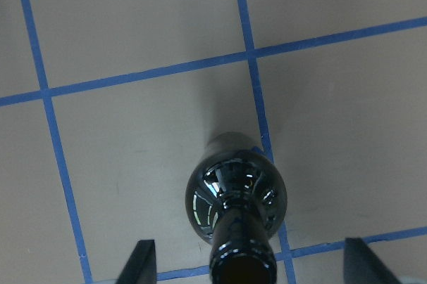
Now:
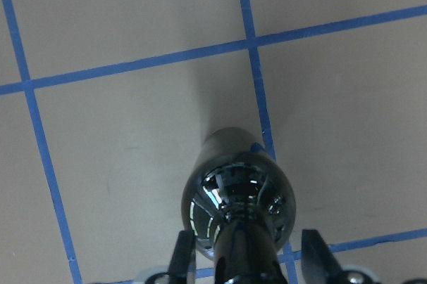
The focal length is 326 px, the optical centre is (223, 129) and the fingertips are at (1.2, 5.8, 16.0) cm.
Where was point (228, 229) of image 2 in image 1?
[226, 216]
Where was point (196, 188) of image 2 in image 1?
[198, 182]
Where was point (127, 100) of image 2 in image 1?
[136, 107]
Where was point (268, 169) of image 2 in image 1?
[263, 165]
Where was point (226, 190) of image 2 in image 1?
[224, 183]
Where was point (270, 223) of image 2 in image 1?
[263, 211]
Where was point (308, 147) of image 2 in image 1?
[304, 151]
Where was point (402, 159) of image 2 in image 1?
[394, 162]
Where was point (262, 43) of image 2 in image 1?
[260, 55]
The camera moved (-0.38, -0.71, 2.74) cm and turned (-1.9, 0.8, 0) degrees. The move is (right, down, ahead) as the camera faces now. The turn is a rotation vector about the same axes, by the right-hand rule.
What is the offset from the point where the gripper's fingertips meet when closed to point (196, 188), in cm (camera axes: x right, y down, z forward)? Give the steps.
In image 1: (198, 182)
Lens distortion: small
Corrected for the turn = (198, 182) rotated by (1.9, -0.8, 0) degrees = (194, 171)
Shift in y = 171 - 188 = -17 px
Pixels from centre = 171 - 129 = 42 px
Depth = (focal length * move down - pixels from centre * move ahead) / shift = (326 * (-0.71) - 42 * 2.74) / (-17) = (-231.46 - 115.08) / (-17) = -346.54 / (-17) = 20.4 cm
Right of the camera = (x - centre x) * depth / focal length = (196 - 223) * 20.4 / 326 = -1.7 cm
Down from the camera = (y - centre y) * depth / focal length = (188 - 129) * 20.4 / 326 = 3.7 cm
From the fingertips = (right, down, depth) - fingertips = (-1.7, 3.7, 20.4) - (1.2, 5.8, 16.0) = (-2.9, -2.1, 4.4) cm
Is that point where the fingertips would close? no
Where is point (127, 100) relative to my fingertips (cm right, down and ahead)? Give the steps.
In image 1: (136, 107)
Lens distortion: small
Corrected for the turn = (136, 107) rotated by (1.9, -0.8, 0) degrees = (131, 96)
Shift in x = 131 - 127 = 4 px, too small to triangulate
Depth ≈ 34.7 cm
Right of the camera = (x - centre x) * depth / focal length = (127 - 223) * 34.7 / 326 = -10.2 cm
Down from the camera = (y - centre y) * depth / focal length = (100 - 129) * 34.7 / 326 = -3.1 cm
From the fingertips = (right, down, depth) - fingertips = (-10.2, -3.1, 34.7) - (1.2, 5.8, 16.0) = (-11.4, -8.9, 18.7) cm
Is that point where the fingertips would close? no
